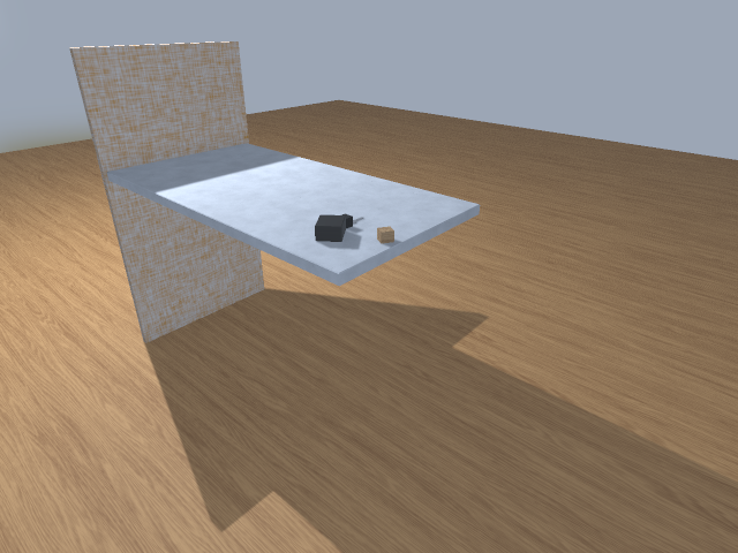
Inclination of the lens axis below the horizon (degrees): 28 degrees
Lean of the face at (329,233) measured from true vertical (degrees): 1 degree
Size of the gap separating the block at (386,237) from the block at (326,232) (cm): 7.6 cm
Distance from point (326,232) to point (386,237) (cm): 13.2 cm
